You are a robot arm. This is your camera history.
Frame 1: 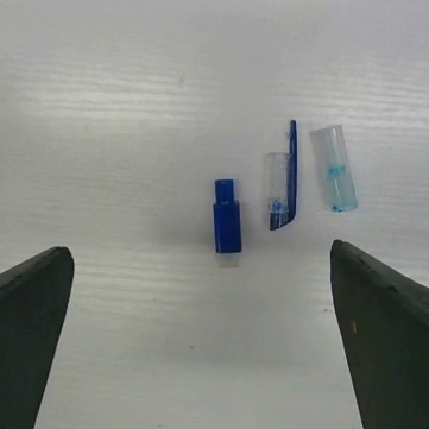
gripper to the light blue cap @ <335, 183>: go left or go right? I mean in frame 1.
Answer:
right
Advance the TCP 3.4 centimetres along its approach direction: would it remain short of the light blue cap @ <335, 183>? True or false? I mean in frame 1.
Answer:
true
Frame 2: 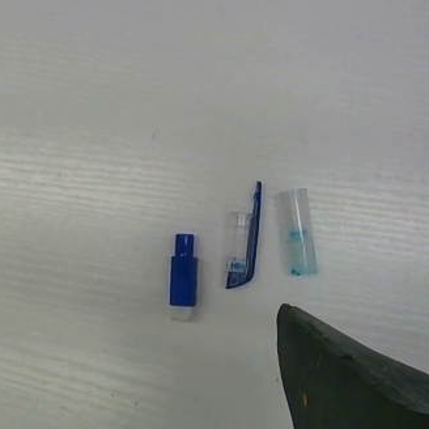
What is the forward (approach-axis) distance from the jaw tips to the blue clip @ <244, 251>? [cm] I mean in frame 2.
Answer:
7.3 centimetres
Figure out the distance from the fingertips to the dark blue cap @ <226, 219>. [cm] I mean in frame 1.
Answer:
6.4 centimetres
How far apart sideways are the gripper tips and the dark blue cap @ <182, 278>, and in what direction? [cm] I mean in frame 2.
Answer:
right: 2.3 centimetres
